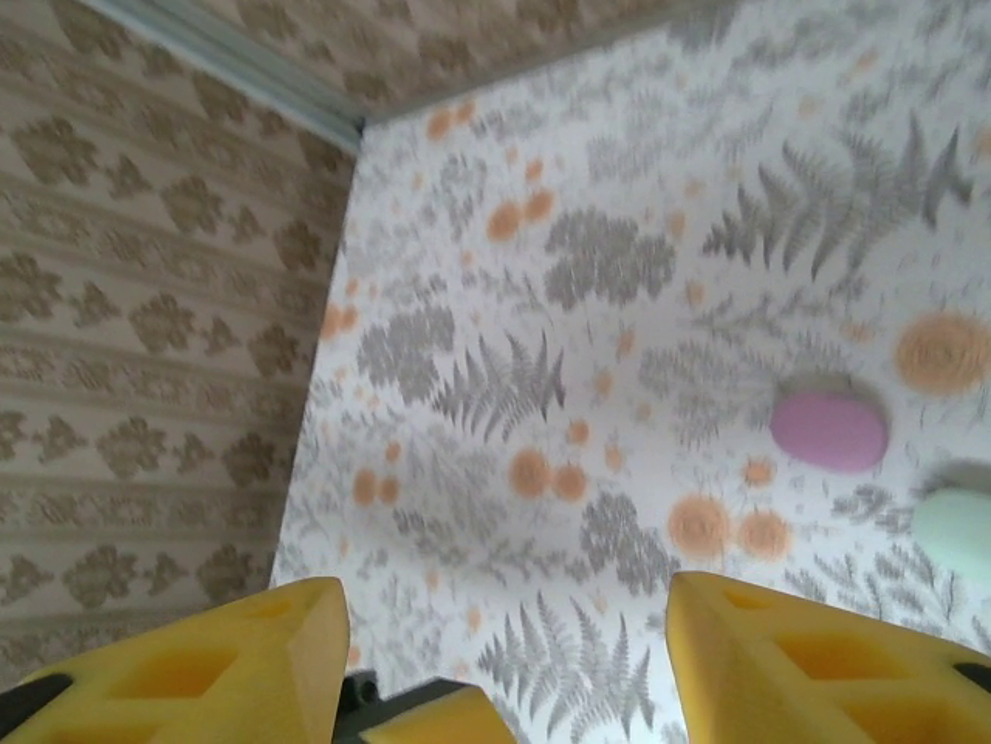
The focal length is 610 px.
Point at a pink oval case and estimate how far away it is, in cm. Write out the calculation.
Position in the image: (830, 430)
Edges: (824, 469), (834, 392)
Span in the image = √((834 - 824)² + (469 - 392)²) = 78 px
Physical span ≈ 4.4 cm
Distance from the camera = focal length × physical span / span in the image = 610 × 4.4 / 78 = 34.4 cm
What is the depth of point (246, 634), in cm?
7.2
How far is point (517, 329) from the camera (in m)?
0.538
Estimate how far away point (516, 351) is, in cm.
53.3
